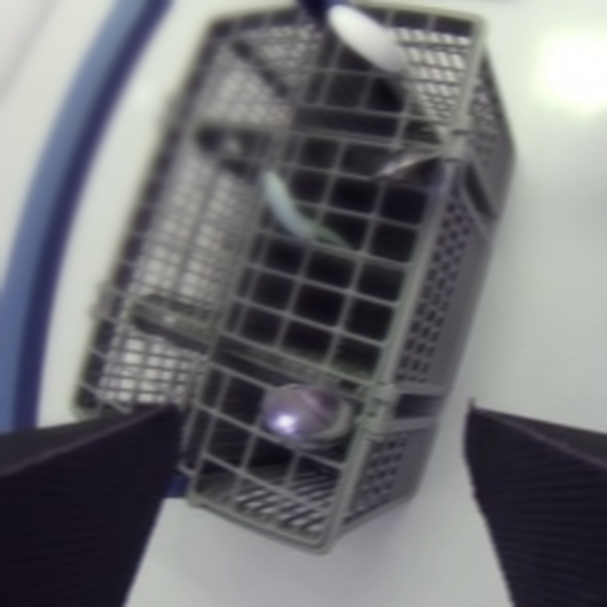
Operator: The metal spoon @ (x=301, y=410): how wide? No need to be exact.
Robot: 2 centimeters.
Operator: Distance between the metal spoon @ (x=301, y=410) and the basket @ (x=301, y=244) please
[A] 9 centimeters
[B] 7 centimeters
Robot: B
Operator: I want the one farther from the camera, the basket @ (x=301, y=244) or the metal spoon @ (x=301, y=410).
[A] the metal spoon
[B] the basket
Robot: B
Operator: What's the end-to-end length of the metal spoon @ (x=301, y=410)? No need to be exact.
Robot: 3 centimeters.
